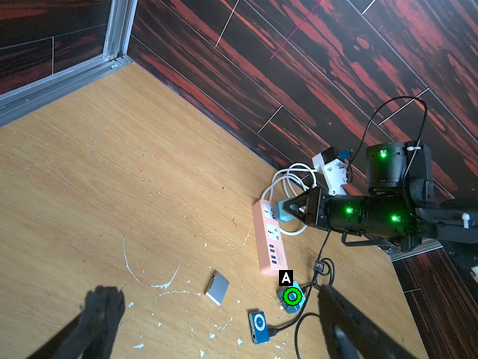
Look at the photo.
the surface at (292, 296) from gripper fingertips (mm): 355
